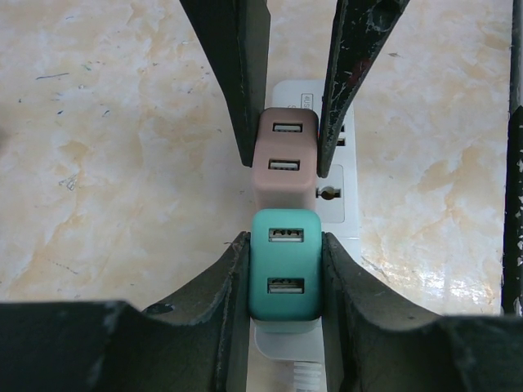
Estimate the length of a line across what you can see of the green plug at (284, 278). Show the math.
True size ≈ 3.8 cm
Edge pixels: (284, 321), (285, 209)
Size in the image = √((285 − 284)² + (321 − 209)²) = 112 px
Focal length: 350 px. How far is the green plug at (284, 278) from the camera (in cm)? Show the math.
Distance from the camera = focal length × true size / size in the image = 350 × 3.8 / 112 = 11.9 cm
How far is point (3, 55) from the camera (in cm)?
27.8
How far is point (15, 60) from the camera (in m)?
0.275
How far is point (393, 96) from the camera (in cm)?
25.0
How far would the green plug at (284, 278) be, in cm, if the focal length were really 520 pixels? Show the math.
Distance from the camera = focal length × true size / size in the image = 520 × 3.8 / 112 = 17.6 cm
